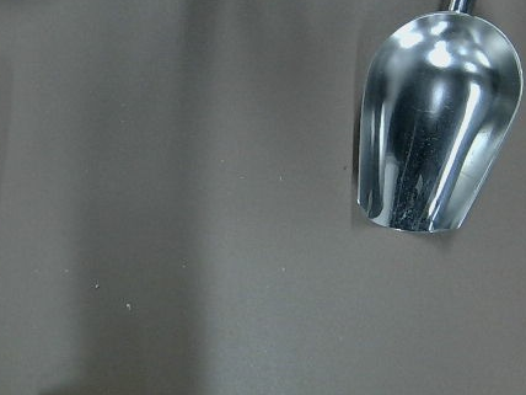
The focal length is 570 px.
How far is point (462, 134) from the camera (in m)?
0.367
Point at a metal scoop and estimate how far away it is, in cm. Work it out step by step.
Pixel: (445, 78)
Opposite edges: (402, 27), (521, 80)
Size in pixels = √((521 - 402)² + (80 - 27)²) = 130 px
True size ≈ 8.0 cm
Distance = focal length × true size / size in pixels = 570 × 8.0 / 130 = 35.1 cm
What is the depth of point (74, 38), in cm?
41.5
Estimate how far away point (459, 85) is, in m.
0.365
